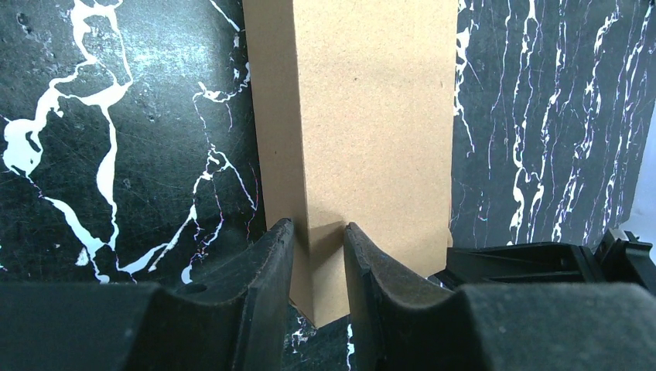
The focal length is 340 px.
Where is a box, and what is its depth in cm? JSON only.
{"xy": [351, 58], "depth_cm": 13.3}
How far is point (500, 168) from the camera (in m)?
0.307
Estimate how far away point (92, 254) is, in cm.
14.3
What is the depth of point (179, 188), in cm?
15.7
